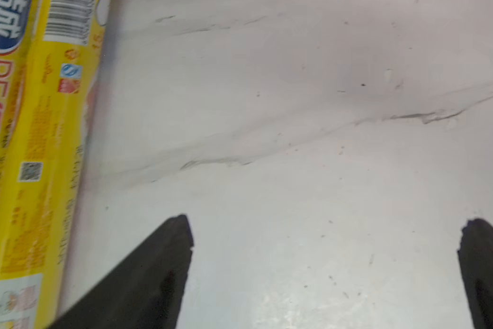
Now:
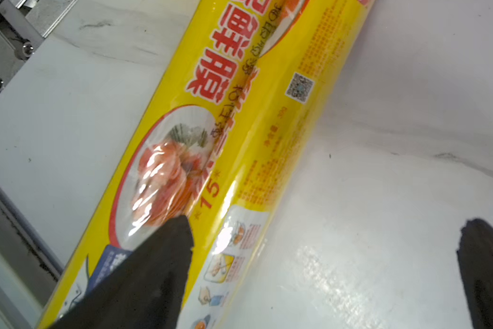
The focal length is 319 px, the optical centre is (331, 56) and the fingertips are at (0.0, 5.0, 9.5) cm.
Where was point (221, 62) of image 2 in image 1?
out of view
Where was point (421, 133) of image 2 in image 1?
[167, 157]
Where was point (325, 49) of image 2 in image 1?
[43, 135]
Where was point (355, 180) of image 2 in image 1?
[129, 216]
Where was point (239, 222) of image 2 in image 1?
[8, 291]
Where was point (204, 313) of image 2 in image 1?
out of view
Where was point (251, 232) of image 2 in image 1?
[26, 294]
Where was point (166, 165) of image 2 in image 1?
out of view
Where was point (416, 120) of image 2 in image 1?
[160, 150]
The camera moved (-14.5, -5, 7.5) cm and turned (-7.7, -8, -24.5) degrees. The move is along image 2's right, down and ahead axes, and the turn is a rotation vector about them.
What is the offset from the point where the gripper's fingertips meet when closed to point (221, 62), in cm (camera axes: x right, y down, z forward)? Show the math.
In image 1: out of view, so can't triangulate
Depth by eye ~ 15.0 cm
Right of the camera = (x - centre x) * depth / focal length = (221 - 331) * 15.0 / 319 = -5.2 cm
Down from the camera = (y - centre y) * depth / focal length = (62 - 56) * 15.0 / 319 = 0.3 cm
Offset = (right, down, depth) - fingertips = (-5.2, 0.3, 15.0) - (0.0, 5.0, 9.5) = (-5.2, -4.7, 5.5) cm
Would the fingertips close on that exact spot? no
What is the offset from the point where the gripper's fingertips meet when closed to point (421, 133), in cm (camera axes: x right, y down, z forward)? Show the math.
In image 1: (167, 157)
Lens distortion: small
With the camera's turn undone = (167, 157) rotated by (7.7, 8, 24.5) degrees = (205, 47)
Shift in x = 205 - 421 = -216 px
Pixels from centre = 205 - 331 = -126 px
Depth = (focal length * move right - pixels from centre * move ahead) / shift = (319 * (-14.5) - (-126) * 7.5) / (-216) = (-4625.5 - (-945)) / (-216) = -3680.5 / (-216) = 17.0 cm
Right of the camera ~ 4.8 cm
Down from the camera ~ 3.9 cm
Offset = (right, down, depth) - fingertips = (4.8, 3.9, 17.0) - (0.0, 5.0, 9.5) = (4.8, -1.1, 7.5) cm
Would the fingertips close on that exact spot? no
